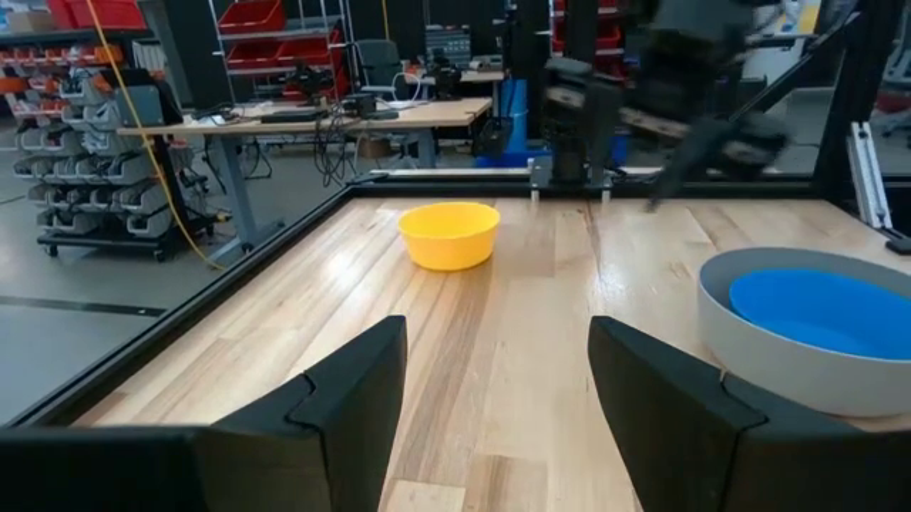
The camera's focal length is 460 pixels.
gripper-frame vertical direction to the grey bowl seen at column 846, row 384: Down
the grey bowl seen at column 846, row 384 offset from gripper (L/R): Right: 22 cm
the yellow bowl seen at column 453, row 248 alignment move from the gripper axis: Left: 2 cm / down: 11 cm
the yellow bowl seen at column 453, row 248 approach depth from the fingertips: 39 cm
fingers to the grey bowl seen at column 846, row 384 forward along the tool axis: 14 cm
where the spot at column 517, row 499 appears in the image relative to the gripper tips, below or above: Below
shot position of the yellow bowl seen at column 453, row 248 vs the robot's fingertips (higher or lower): Higher
